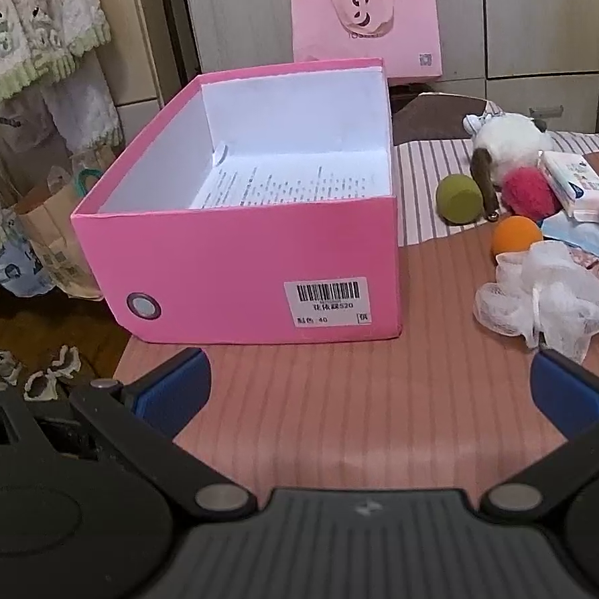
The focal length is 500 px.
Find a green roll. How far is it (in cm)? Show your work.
Location: (458, 198)
Endpoints: (459, 173), (459, 224)
Size in the image = 224 - 173 = 51 px
Real size ~ 4.3 cm
Depth = focal length * real size / size in the image = 500 * 4.3 / 51 = 42.2 cm
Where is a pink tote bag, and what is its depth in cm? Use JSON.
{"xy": [361, 14], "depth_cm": 99.2}
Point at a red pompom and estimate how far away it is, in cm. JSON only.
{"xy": [528, 195], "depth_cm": 40.7}
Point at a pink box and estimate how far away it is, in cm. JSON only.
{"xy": [246, 217], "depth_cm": 27.0}
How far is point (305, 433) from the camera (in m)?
0.268
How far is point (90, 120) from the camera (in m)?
1.171
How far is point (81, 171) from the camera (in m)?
1.083
